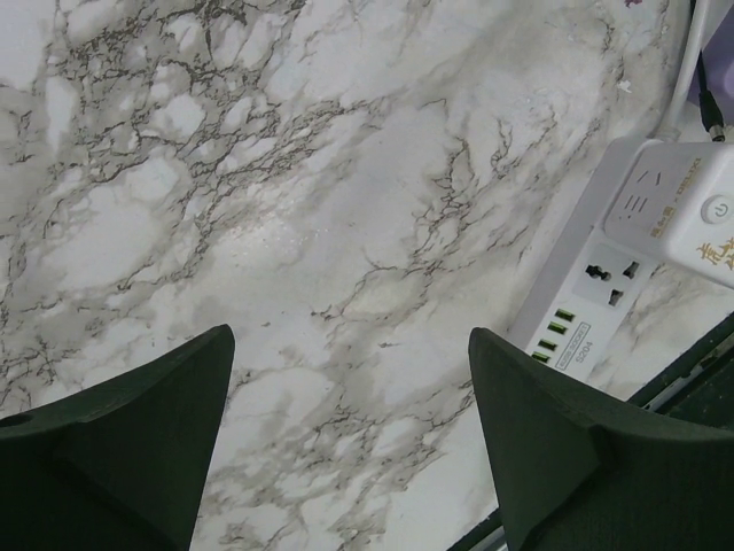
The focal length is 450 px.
the spot at pixel <690, 167> z-depth ... 20.5cm
the spot at pixel <314, 46> camera distance ... 25.6cm
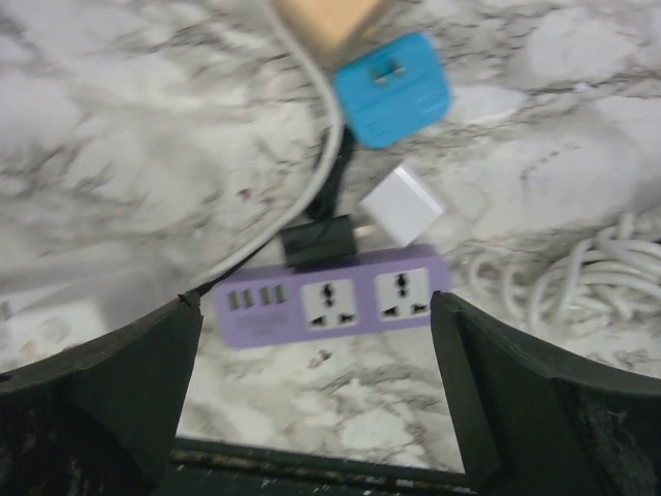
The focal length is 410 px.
the spot at pixel <41, 96> z-depth ... 27.2cm
the spot at pixel <321, 250> camera distance ... 25.7cm
